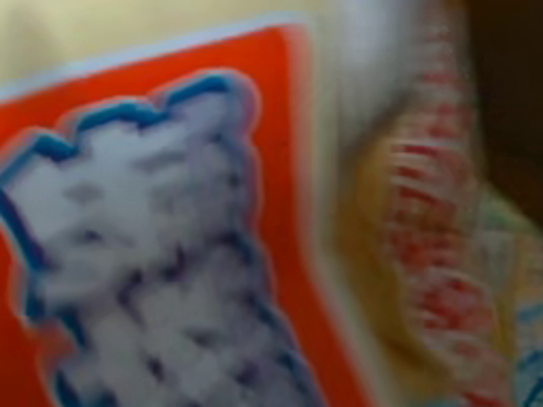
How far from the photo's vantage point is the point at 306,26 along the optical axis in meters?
0.11

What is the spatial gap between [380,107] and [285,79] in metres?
0.01

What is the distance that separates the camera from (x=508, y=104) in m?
0.12

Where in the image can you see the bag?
(174, 299)

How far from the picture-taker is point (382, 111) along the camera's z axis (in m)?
0.11

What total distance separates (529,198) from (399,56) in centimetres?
3.1

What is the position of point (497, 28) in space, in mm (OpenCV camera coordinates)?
(33, -26, 113)

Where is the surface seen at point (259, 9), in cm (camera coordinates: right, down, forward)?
(-0.2, -2.8, 10.5)

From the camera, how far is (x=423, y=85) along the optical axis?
0.365 ft

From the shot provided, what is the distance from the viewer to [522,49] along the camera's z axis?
0.11 meters

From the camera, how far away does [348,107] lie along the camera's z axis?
0.354ft

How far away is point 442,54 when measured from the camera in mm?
112

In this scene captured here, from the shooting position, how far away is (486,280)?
111 millimetres

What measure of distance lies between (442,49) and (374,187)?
2.3 centimetres
